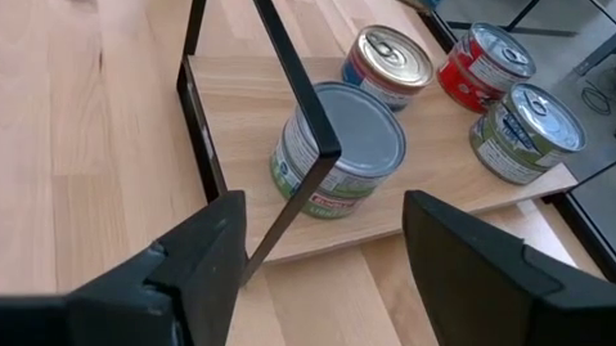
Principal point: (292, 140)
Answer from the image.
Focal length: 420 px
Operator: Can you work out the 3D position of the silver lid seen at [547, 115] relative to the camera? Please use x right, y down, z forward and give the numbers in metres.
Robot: (0.252, -0.021, 0.409)
